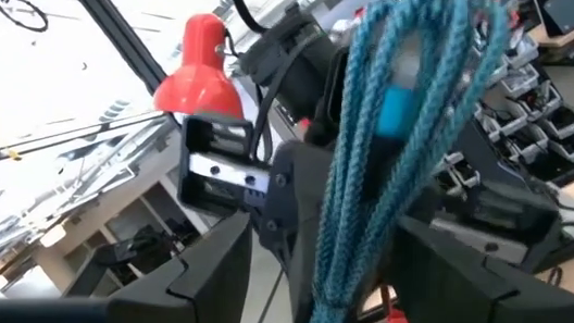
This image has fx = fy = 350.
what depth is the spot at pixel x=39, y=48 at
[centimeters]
281 centimetres or so.
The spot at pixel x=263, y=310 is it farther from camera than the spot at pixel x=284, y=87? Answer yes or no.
yes
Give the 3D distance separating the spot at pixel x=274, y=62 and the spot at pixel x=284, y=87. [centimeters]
approx 2 centimetres
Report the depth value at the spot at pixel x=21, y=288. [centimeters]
I'd say 433 centimetres.
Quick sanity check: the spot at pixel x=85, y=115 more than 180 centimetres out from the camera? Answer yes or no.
yes
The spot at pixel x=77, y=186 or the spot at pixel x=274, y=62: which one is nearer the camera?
The spot at pixel x=274, y=62 is nearer the lens.
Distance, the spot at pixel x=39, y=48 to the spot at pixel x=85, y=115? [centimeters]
Close to 117 centimetres.
